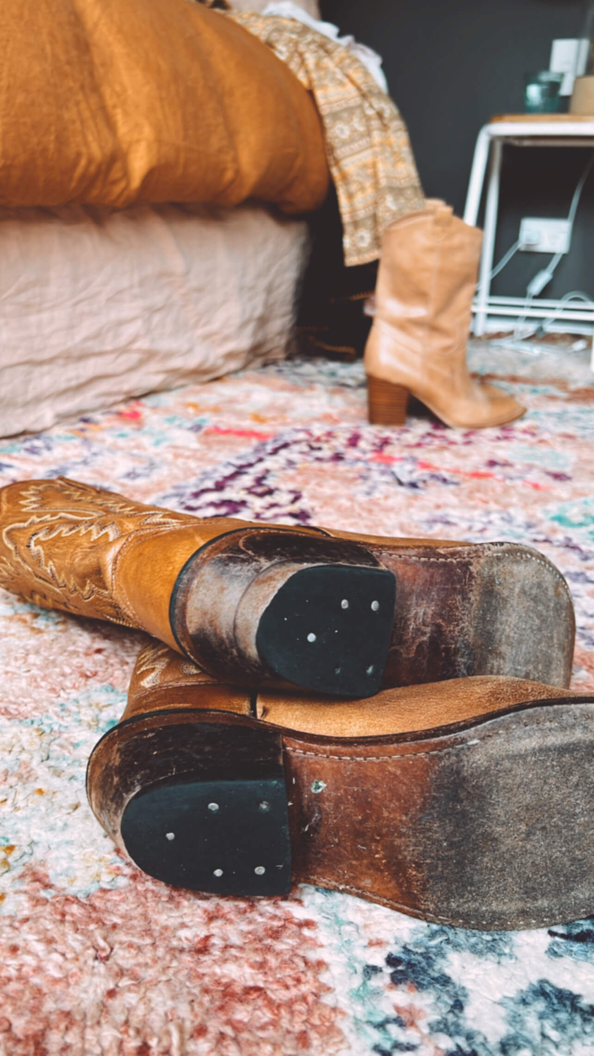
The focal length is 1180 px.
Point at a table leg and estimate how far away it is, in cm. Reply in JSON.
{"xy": [490, 239], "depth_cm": 215.0}
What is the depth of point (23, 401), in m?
1.33
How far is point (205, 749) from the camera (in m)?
0.66
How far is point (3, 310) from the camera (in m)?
1.27
